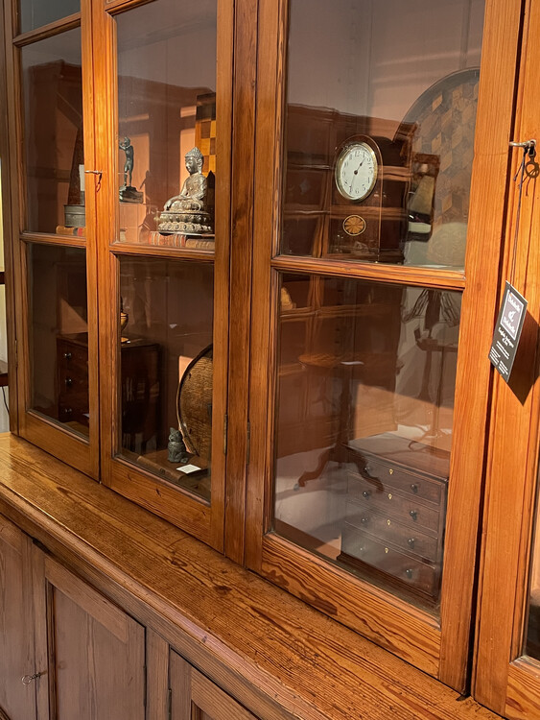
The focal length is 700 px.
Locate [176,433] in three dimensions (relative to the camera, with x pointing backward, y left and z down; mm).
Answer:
(-1447, 194, 151)

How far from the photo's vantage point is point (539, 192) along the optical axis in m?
0.78

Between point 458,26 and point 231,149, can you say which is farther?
point 231,149

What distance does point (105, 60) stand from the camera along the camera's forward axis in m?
1.43

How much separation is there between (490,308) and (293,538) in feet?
1.73

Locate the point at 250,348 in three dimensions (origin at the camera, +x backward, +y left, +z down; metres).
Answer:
(-1.18, 0.03, -0.02)

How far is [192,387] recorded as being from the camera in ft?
4.61

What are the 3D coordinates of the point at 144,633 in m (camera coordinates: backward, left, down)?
(-1.21, 0.22, 0.47)

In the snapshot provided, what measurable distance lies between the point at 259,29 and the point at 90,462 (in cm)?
101

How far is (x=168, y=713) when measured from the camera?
1.17 m

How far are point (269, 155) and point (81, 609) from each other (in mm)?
940

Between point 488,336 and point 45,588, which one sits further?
point 45,588

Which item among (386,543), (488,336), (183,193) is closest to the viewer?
(488,336)

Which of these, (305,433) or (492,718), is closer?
(492,718)

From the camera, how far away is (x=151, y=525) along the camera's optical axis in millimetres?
1418

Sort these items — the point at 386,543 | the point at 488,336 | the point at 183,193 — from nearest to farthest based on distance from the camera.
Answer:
the point at 488,336 → the point at 386,543 → the point at 183,193

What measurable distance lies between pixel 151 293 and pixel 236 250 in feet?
1.07

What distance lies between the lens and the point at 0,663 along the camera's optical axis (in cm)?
173

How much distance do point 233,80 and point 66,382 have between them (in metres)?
0.89

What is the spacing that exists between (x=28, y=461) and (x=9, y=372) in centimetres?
30

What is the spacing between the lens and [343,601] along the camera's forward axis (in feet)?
3.49

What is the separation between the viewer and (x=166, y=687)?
1169 mm

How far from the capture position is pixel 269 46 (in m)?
1.08
